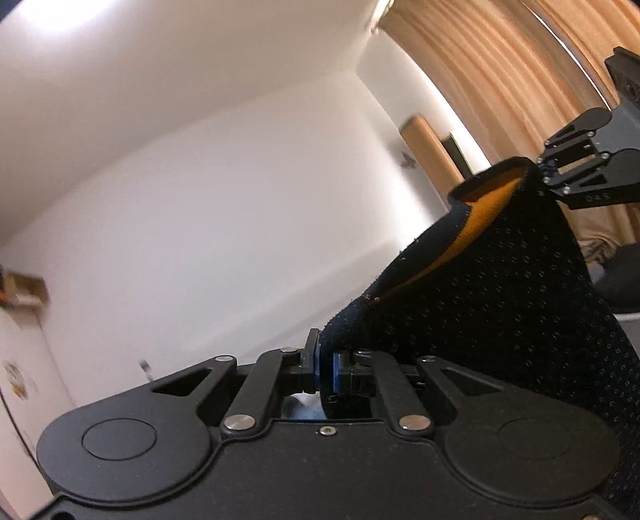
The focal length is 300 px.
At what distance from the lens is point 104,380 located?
1.606 m

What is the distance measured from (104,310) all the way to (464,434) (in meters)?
2.336

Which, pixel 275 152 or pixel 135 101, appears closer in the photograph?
pixel 135 101

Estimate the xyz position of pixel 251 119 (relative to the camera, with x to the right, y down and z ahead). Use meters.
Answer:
(-0.620, -1.151, 2.141)

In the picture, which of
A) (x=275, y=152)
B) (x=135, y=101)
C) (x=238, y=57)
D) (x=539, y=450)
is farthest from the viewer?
(x=275, y=152)

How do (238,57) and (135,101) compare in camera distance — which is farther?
(238,57)

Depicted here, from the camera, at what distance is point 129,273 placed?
1.774 metres

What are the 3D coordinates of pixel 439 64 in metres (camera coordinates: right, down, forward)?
(0.761, -1.373, 1.621)

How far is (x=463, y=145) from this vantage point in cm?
193.3

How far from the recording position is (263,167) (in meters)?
2.104

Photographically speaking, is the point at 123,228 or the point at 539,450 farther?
the point at 123,228

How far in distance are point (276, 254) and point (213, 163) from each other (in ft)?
2.762

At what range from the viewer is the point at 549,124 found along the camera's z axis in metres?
1.191

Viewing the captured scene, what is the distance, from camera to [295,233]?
2.070m

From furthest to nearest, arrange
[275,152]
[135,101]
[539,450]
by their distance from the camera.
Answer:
[275,152], [135,101], [539,450]

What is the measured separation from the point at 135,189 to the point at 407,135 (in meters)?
2.178

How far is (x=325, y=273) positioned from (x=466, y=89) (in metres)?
1.593

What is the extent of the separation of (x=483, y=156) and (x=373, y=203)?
913 mm

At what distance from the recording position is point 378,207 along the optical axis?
88.69 inches

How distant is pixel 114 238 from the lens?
1.772m

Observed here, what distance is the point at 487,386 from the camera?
7.4 centimetres

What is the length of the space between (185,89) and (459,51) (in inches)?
72.06

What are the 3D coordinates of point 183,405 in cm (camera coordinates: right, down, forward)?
(-3.6, 3.5, 6.2)
